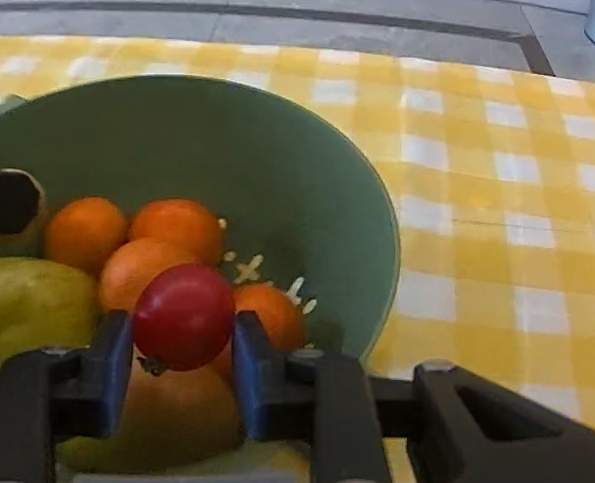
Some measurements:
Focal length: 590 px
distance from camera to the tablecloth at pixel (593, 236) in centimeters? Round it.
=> Roughly 32 cm from the viewpoint.
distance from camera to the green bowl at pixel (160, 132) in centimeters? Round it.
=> Roughly 28 cm from the viewpoint.
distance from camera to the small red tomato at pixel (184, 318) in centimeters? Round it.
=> Roughly 14 cm from the viewpoint.
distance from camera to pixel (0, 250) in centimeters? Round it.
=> Roughly 25 cm from the viewpoint.
